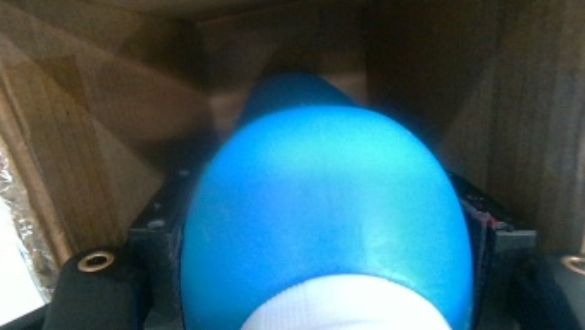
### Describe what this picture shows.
A rounded blue object with a white part sits between black gripper parts, with the brown walls of a cardboard box around it.

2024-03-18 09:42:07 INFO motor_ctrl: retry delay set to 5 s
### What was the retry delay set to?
5 s

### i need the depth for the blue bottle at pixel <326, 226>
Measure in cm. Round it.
~6 cm

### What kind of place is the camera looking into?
Inside a cardboard box

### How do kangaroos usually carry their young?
Mother kangaroos carry their young in a pouch on their belly.

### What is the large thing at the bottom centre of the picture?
It is a smooth, rounded blue object with a white part at the bottom, possibly a bottle.

